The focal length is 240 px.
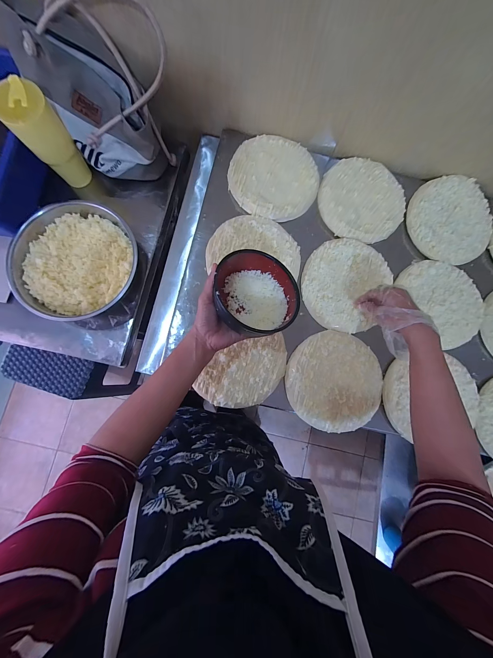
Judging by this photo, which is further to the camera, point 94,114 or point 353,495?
point 353,495

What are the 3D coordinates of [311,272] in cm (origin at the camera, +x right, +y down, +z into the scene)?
(14.4, -12.4, 53.3)

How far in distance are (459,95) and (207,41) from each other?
1.501ft

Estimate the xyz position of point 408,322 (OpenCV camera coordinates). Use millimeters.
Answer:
(252, -10, 377)

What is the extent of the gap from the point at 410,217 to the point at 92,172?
79.1cm

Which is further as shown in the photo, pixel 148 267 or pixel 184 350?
pixel 148 267

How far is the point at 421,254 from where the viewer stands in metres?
0.57

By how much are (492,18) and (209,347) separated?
61.7 centimetres

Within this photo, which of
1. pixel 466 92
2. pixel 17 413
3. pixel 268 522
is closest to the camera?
pixel 268 522

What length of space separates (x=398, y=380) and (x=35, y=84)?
2.962 feet

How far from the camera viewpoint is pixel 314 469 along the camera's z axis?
1.25 metres

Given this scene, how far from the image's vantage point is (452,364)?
1.688 feet

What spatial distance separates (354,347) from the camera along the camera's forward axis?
510mm

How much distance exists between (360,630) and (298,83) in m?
0.73

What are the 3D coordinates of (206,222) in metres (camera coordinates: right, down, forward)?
(-0.091, -0.240, 0.547)

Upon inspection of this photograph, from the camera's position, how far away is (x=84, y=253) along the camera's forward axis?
1.822 feet

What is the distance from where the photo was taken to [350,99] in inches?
18.53

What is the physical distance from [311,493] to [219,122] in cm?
75.2

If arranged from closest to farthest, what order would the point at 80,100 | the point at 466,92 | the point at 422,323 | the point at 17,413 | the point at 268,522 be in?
the point at 268,522 < the point at 422,323 < the point at 466,92 < the point at 80,100 < the point at 17,413

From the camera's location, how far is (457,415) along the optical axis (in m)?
0.33

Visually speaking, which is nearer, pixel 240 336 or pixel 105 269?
pixel 240 336

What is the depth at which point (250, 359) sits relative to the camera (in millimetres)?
496

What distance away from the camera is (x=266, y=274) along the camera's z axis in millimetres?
436
